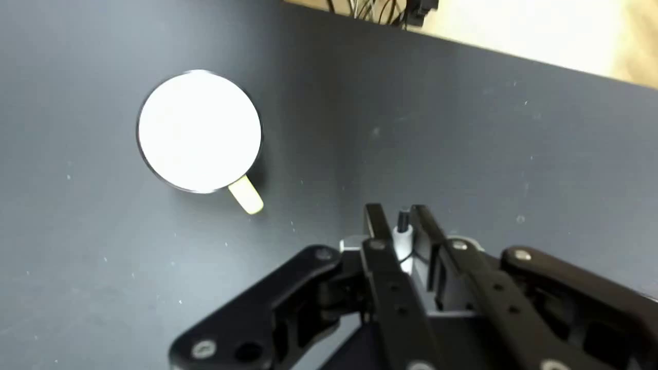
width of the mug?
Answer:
9.5 cm.
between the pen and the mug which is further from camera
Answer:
The mug.
